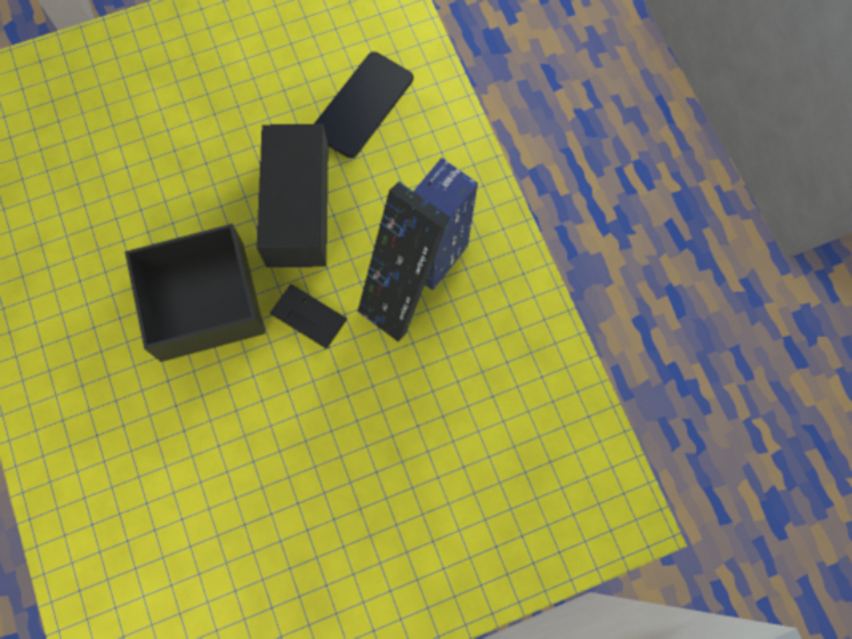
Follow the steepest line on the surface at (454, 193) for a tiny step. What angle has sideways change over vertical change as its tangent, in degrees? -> About 90 deg.
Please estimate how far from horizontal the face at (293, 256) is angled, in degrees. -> About 90 deg.
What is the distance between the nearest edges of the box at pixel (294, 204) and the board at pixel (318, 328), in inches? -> About 1 inch.
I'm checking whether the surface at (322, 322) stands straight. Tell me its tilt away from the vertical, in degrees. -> About 90 deg.
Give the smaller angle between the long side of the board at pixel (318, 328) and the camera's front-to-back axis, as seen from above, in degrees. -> About 60 deg.
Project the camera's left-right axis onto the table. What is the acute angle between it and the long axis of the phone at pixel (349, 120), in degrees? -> About 57 deg.
